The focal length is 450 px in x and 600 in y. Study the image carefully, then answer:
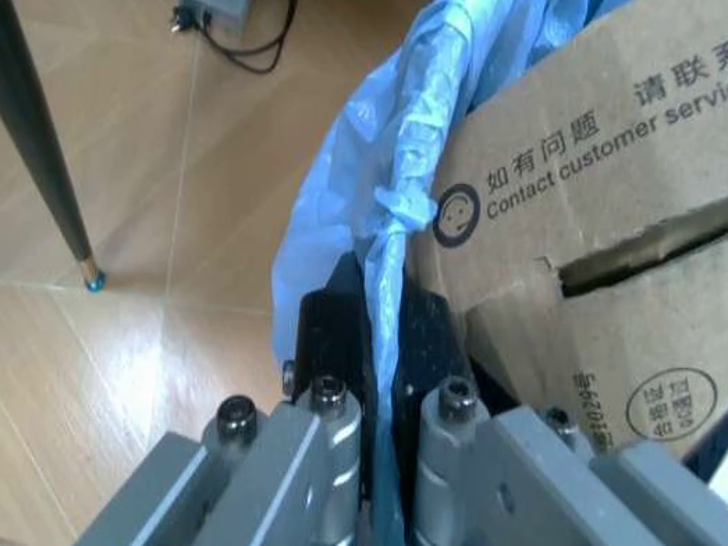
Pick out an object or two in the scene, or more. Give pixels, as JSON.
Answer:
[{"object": "brown cardboard box", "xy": [611, 236]}]

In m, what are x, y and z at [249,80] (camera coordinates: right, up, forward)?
(-0.234, 0.296, 0.917)

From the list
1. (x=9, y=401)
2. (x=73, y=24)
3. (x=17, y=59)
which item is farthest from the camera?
(x=73, y=24)

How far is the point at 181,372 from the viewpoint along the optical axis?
766 mm

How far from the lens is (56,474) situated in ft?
2.249

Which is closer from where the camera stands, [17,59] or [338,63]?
[17,59]

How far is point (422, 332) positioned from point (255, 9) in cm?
98.3

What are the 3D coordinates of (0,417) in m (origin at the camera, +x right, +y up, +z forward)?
(-0.584, -0.174, 0.683)

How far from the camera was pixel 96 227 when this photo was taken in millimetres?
782

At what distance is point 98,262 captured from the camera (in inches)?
30.33

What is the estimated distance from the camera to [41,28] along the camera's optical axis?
837mm

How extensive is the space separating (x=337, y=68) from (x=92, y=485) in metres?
0.749

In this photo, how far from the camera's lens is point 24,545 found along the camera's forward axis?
2.150ft

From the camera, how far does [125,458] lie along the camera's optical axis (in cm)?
71.5

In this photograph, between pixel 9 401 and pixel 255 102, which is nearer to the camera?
pixel 9 401

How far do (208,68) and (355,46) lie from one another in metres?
0.316

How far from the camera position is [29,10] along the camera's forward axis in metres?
0.840

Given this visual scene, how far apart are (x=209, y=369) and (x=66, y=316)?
0.252 metres
